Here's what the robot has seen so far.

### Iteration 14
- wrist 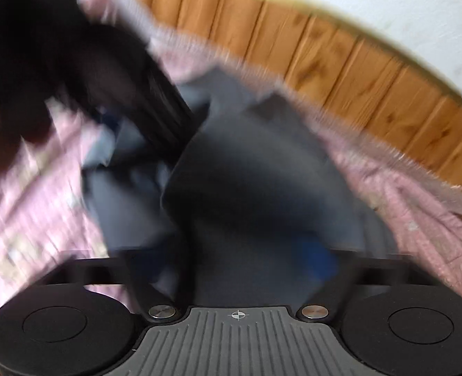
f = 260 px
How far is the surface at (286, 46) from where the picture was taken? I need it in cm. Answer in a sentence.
That's 41.5 cm.
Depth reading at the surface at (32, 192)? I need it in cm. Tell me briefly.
Looks like 24.7 cm.
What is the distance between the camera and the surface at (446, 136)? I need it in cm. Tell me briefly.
34.7 cm, roughly.
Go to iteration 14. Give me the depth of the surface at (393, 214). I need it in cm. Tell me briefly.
About 37.0 cm.
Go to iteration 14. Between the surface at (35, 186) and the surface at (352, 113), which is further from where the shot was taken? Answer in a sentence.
That's the surface at (352, 113).

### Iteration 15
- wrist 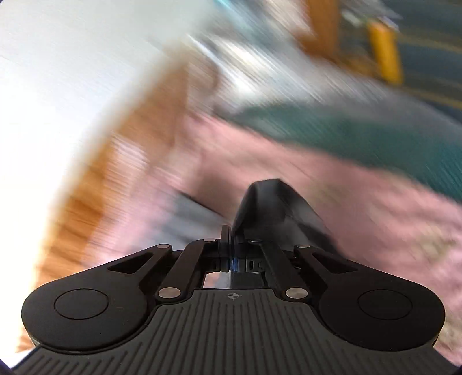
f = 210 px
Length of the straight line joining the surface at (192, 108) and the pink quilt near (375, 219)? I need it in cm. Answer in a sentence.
I'd say 47.3 cm.
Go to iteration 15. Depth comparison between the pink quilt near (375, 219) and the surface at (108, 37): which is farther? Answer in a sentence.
The farther one is the surface at (108, 37).
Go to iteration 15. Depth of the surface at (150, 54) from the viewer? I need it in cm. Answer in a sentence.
That's 43.1 cm.
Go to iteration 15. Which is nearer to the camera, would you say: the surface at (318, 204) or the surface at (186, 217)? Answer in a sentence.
I'd say the surface at (318, 204).
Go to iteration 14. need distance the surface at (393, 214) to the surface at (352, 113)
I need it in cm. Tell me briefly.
roughly 20.2 cm
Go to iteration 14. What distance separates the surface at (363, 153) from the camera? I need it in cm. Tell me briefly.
44.5 cm.
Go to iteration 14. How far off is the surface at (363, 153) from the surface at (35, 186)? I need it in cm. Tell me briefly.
54.3 cm or so.
